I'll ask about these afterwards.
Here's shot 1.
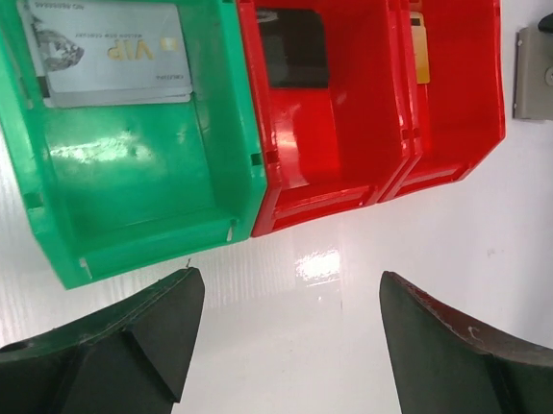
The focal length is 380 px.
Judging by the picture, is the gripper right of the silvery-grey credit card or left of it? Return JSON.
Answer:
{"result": "right"}
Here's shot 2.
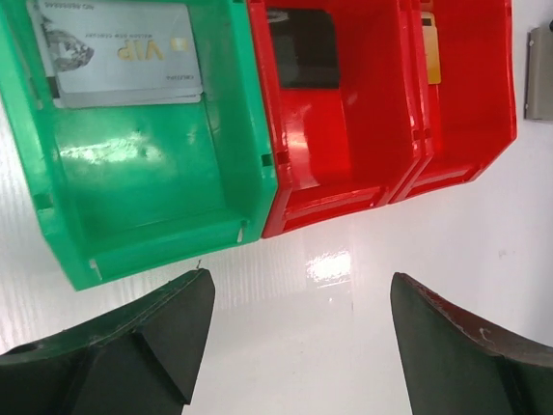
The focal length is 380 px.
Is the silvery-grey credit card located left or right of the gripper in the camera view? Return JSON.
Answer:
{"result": "left"}
